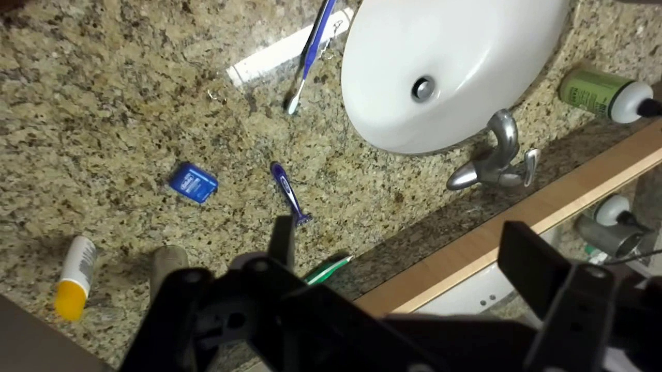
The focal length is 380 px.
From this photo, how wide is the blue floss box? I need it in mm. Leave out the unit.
55
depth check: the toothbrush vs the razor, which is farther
razor
